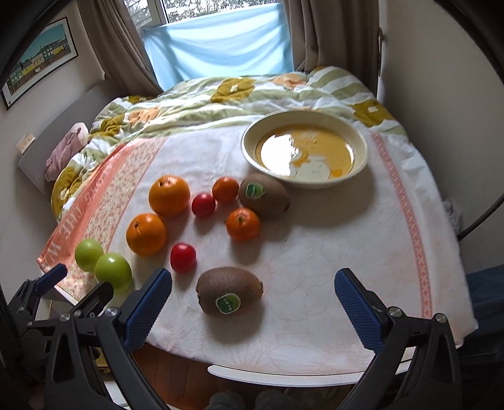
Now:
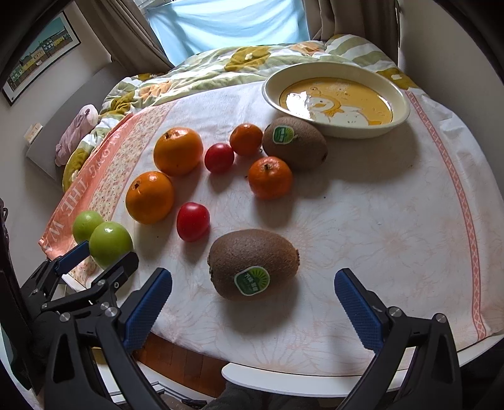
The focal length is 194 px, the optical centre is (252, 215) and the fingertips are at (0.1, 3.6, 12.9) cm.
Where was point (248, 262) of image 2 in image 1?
[225, 290]
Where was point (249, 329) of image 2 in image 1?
[227, 340]
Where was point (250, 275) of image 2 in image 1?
[226, 299]
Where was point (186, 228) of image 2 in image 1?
[177, 262]
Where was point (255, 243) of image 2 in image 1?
[230, 277]
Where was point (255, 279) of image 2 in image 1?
[230, 302]
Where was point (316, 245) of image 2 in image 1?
[277, 277]
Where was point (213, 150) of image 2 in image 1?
[198, 199]
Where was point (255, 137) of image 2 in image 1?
[233, 190]
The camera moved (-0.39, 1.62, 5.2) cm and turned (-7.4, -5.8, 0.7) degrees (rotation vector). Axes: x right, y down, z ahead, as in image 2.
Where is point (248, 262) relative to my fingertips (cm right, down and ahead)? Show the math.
Same point in image 1: (225, 290)
Lens distortion: small
With the camera's turn undone = (225, 290) rotated by (7.4, 5.8, -0.7) degrees = (246, 262)
Disparity in x = 246 - 248 = -2 px, too small to triangulate
Depth by eye ≈ 11.4 cm
Right of the camera = (x - centre x) · depth / focal length = (248 - 252) · 11.4 / 194 = -0.2 cm
Down from the camera = (y - centre y) · depth / focal length = (262 - 215) · 11.4 / 194 = 2.8 cm
From the fingertips = (right, down, depth) - fingertips = (-0.2, 2.8, 11.4) - (0.1, 3.6, 12.9) = (-0.3, -0.8, -1.5) cm
Is that point where the fingertips would close? maybe
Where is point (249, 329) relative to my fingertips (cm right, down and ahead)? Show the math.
Same point in image 1: (227, 340)
Lens distortion: too large to triangulate
Depth by eye ≈ 12.8 cm
Right of the camera ≈ -0.2 cm
Down from the camera ≈ 8.6 cm
From the fingertips = (right, down, depth) - fingertips = (-0.2, 8.6, 12.8) - (0.1, 3.6, 12.9) = (-0.3, 5.0, -0.1) cm
Is that point where the fingertips would close? no
